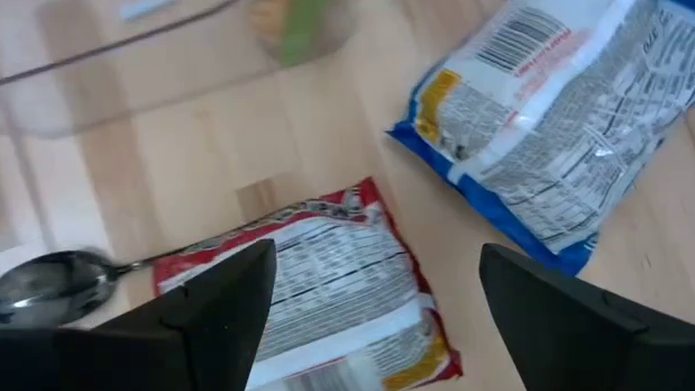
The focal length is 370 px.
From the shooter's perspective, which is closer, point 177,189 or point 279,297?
point 279,297

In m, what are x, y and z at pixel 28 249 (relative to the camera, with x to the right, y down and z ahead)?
(-0.207, 0.035, 0.234)

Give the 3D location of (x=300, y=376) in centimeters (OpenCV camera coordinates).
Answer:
(-2.1, 8.0, 16.1)

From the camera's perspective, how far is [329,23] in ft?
0.686

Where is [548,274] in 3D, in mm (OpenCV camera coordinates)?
(44, 17, 80)

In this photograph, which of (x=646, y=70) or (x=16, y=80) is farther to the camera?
(x=16, y=80)

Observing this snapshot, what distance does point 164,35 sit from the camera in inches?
8.71

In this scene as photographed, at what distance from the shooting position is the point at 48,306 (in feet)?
0.692

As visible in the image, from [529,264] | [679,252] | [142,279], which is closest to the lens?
[529,264]

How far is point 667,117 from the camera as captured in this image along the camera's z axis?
0.152 meters

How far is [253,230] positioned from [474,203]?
11.0 centimetres

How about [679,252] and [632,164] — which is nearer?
[632,164]

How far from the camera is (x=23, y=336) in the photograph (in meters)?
0.035

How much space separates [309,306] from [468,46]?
0.460ft

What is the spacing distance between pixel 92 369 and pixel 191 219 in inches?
7.66

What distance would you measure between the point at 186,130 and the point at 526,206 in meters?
0.192

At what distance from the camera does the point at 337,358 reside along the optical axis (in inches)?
6.32

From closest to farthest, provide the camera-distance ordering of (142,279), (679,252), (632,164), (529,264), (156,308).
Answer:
(156,308)
(529,264)
(632,164)
(679,252)
(142,279)

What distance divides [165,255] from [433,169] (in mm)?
168

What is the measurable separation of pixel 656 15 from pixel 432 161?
11.3 centimetres

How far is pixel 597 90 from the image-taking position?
0.148 m

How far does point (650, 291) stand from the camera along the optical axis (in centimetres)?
19.5

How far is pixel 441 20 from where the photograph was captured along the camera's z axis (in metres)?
0.203
